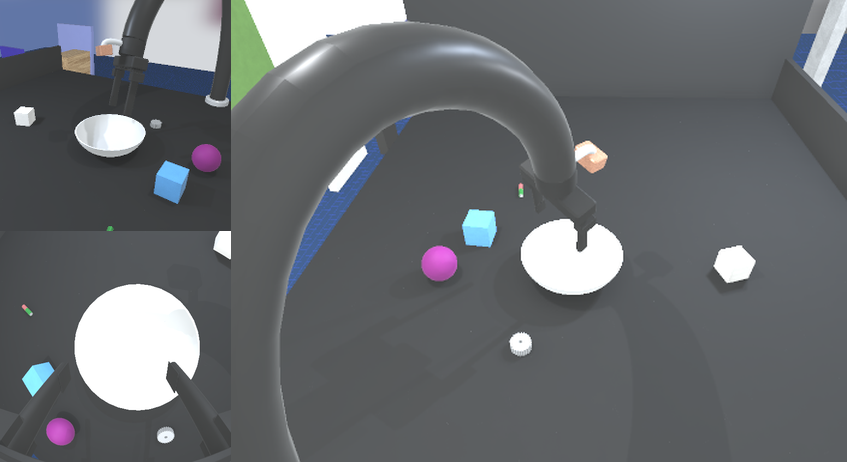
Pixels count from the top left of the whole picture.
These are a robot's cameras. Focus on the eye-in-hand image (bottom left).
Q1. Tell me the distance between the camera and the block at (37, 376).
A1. 24 centimetres.

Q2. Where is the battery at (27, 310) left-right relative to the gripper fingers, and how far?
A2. 22 centimetres to the left.

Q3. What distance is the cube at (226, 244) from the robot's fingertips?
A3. 31 centimetres.

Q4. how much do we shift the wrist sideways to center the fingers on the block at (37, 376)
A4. 16 centimetres to the left.

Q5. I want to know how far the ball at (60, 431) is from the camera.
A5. 23 centimetres.

